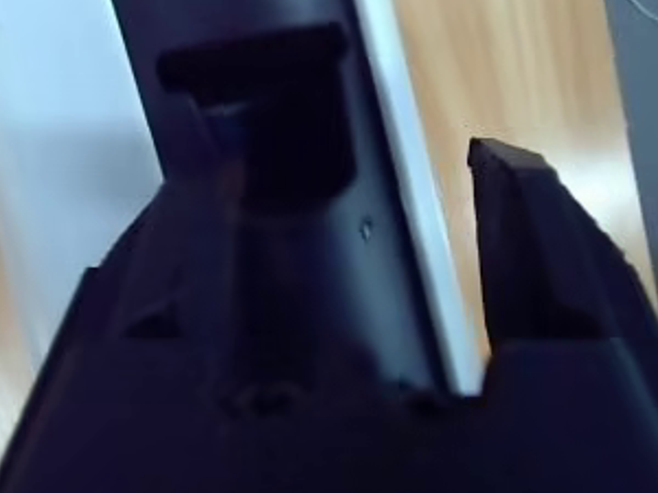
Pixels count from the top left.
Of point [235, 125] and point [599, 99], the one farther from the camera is point [599, 99].
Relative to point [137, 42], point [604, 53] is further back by 13.8 inches.
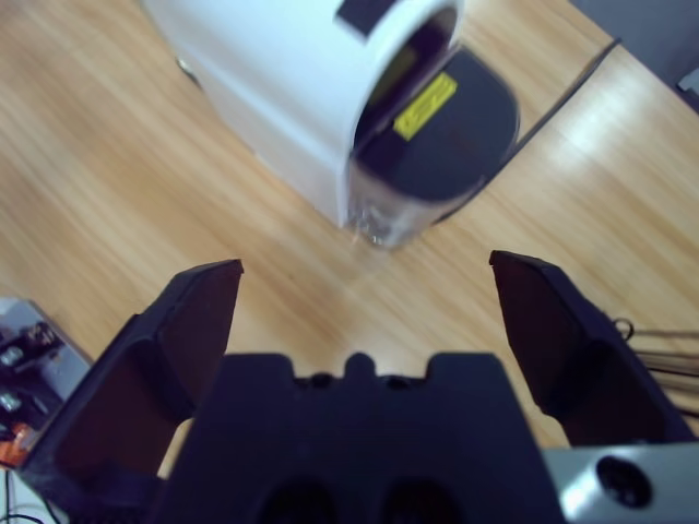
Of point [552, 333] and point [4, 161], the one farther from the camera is point [4, 161].
